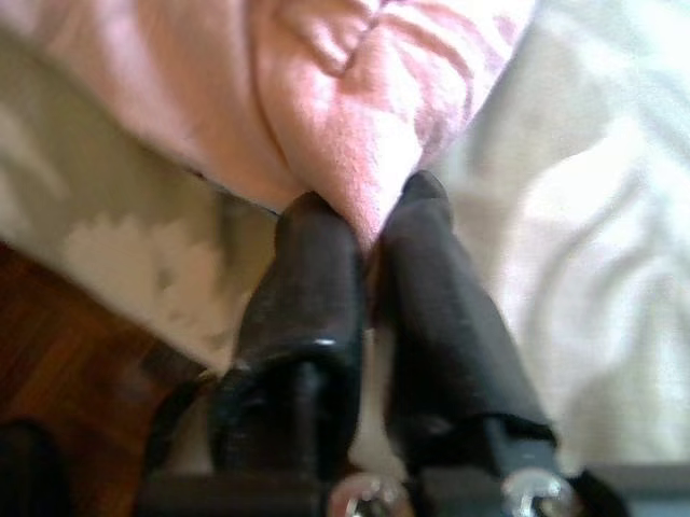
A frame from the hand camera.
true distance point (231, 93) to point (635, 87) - 11.3 cm
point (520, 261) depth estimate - 11.3 cm
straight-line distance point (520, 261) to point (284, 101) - 7.5 cm
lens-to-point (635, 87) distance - 12.1 cm
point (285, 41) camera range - 7.6 cm
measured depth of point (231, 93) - 8.3 cm
